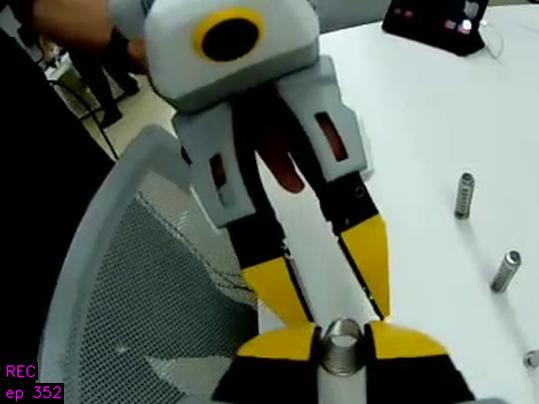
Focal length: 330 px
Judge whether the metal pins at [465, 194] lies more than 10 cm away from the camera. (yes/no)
Yes
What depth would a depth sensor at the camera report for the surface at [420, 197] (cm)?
About 32.2 cm
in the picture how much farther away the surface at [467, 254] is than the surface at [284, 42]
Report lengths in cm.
About 14.2 cm
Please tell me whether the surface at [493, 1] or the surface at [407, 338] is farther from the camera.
The surface at [493, 1]
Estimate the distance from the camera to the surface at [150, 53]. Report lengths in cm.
About 11.3 cm
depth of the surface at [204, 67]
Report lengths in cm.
About 12.1 cm
